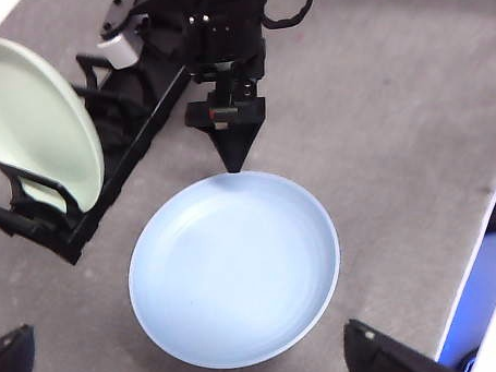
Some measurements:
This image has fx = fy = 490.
[INFO] the plate at column 233, row 270 lateral offset from jaws: right: 4.2 centimeters
[INFO] fingertip approach offset of the plate at column 233, row 270: 32.1 centimeters
